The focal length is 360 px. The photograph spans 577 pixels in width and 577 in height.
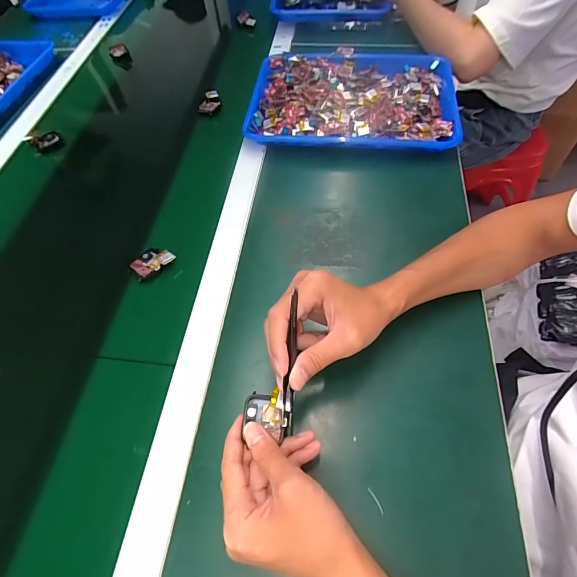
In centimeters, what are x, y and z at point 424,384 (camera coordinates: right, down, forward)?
(14.0, 9.9, 37.0)

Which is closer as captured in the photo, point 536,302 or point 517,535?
point 517,535

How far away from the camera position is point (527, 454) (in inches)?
15.70

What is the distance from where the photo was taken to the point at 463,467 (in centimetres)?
32.3

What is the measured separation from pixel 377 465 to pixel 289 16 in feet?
2.77

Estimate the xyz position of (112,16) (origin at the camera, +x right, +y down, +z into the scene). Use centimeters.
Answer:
(-42.1, -65.3, 86.1)

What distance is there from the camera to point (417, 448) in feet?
1.11

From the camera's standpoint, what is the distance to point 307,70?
631 millimetres

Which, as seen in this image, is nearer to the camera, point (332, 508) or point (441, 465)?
point (332, 508)

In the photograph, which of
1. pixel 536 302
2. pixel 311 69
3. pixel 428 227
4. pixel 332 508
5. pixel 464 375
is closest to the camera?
pixel 332 508

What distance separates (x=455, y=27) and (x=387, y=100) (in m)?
0.25

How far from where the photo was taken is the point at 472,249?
1.267 feet

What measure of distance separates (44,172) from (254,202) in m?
0.39

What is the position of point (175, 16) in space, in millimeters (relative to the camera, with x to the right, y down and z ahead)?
(-426, -1021, 1349)

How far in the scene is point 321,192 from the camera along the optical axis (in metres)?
0.53

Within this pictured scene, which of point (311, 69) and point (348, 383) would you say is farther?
point (311, 69)

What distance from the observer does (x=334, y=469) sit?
1.098 ft

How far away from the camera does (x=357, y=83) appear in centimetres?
62.6

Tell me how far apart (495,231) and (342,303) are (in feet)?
0.72

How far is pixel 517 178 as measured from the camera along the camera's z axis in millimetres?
1015

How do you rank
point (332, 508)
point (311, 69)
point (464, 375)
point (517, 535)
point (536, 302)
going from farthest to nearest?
point (536, 302) → point (311, 69) → point (464, 375) → point (517, 535) → point (332, 508)

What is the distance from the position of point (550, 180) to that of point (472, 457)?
1.47 meters

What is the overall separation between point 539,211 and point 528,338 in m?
0.44
